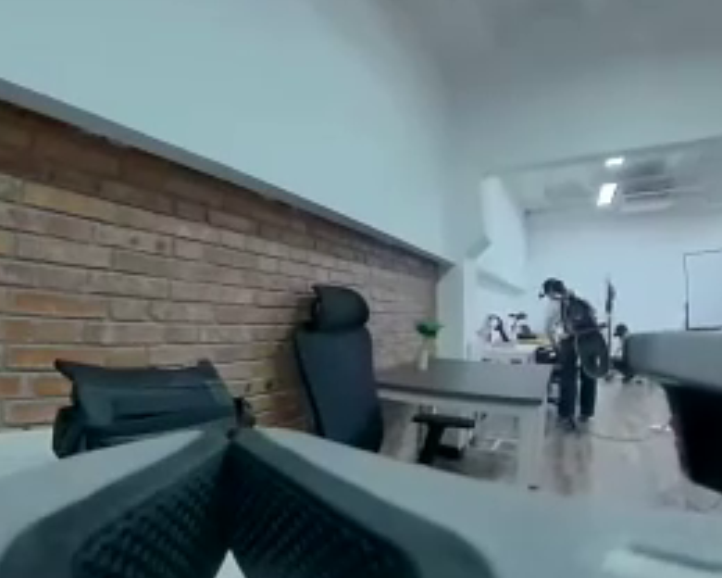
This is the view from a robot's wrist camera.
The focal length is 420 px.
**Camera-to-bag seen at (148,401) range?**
58.7 cm.

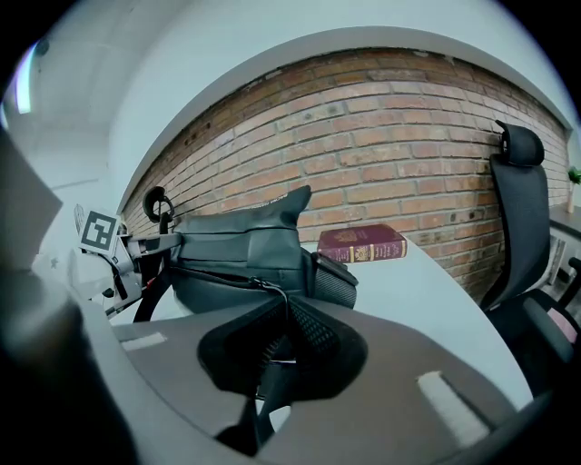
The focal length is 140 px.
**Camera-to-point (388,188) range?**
37.1 cm.

